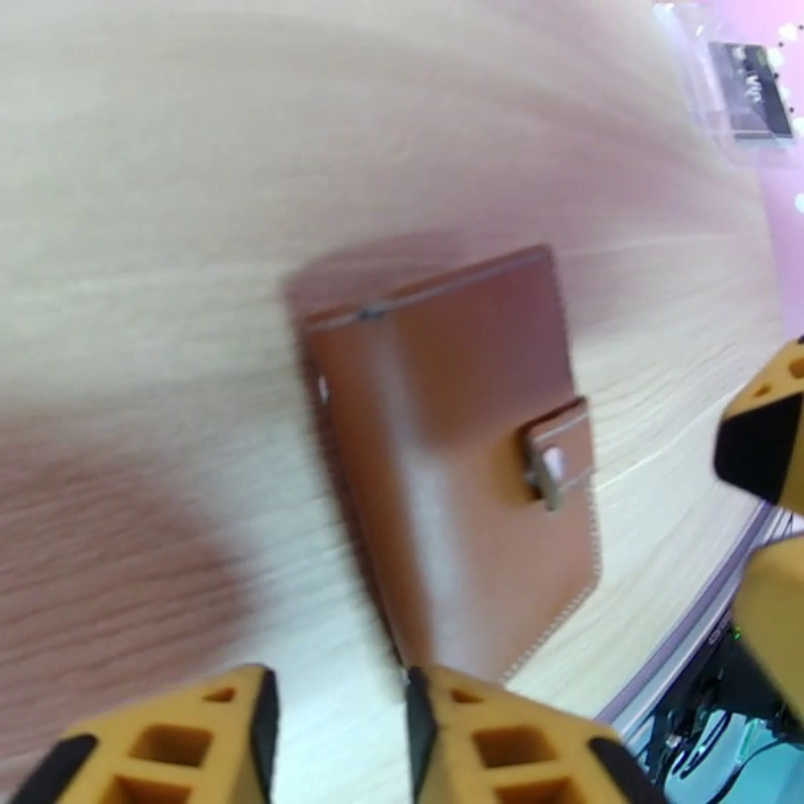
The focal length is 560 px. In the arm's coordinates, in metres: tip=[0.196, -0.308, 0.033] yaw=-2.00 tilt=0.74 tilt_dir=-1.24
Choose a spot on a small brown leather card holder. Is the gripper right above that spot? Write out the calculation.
Small brown leather card holder: at (462, 431)
Going straight down, the gripper lands at: (276, 637)
Error right in the image ≈ 0.034 m
Error up in the image ≈ 0.044 m
Image right, in the arm's axes = (cos(yaw), sin(yaw)) = (cos(-2.00), sin(-2.00)) = (-0.416, -0.909)
Image up, in the arm's axes = (-sin(yaw), cos(yaw)) = (0.909, -0.416)
Move = error right * image right + error up * image up = 0.034 * (-0.416, -0.909) + 0.044 * (0.909, -0.416) = (0.026, -0.049) m
Goal = tip + move = (0.196, -0.308) + (0.026, -0.049) = (0.222, -0.357) m
Length of the move = sqrt(0.026^2 + (-0.049)^2) = 0.055 m
Lined up (within 0.02 m)? 0.055 >= 0.02, so no
